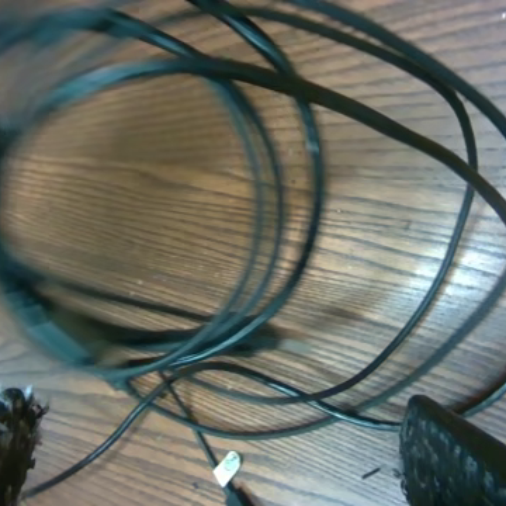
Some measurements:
required end effector move to reach the small tag @ (226, 470): 0.0 in right / 6.4 in down / 4.8 in forward
